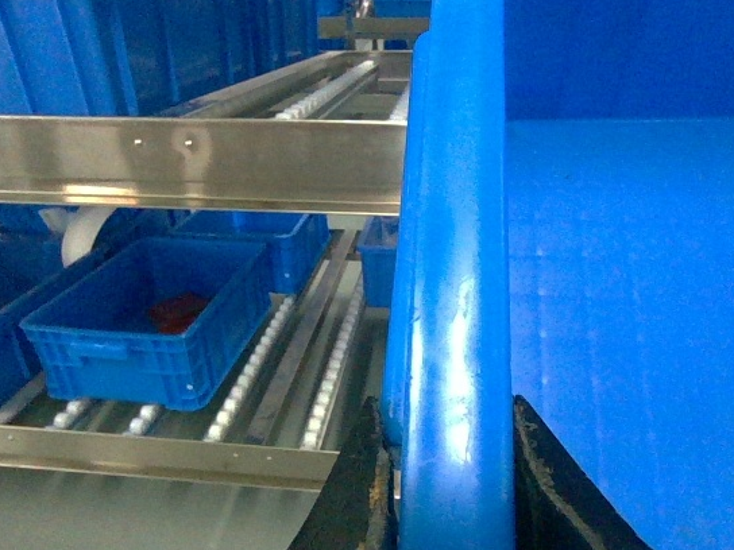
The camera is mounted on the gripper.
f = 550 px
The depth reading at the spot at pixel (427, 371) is 8.3 centimeters.
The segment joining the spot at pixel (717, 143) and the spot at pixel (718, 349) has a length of 11.5 centimeters.
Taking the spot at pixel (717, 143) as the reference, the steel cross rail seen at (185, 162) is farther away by 28.7 centimeters.
